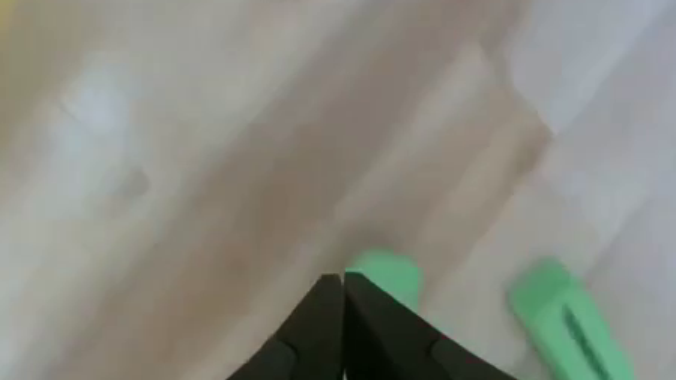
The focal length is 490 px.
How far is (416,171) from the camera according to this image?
0.526ft

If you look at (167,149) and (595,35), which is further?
(595,35)

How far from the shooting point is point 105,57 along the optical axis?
0.131 m

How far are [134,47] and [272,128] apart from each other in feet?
0.147

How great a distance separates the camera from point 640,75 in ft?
0.603

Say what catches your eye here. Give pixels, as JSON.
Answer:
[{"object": "green stick", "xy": [385, 277]}]

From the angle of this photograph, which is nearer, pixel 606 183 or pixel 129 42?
pixel 129 42

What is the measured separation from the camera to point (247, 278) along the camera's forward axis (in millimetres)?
146

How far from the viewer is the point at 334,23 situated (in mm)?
149

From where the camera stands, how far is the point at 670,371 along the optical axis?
19.8 centimetres

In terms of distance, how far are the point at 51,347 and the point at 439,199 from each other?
0.127 m

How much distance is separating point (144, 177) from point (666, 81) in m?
0.186

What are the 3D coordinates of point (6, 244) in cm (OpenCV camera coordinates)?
(-9.1, 1.5, 12.6)

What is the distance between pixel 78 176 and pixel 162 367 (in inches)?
2.41

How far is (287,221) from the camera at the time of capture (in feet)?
0.489

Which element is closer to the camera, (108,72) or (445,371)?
(445,371)

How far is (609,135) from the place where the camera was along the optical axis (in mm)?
182

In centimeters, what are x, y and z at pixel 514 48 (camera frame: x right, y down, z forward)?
(5.8, -4.7, 16.8)
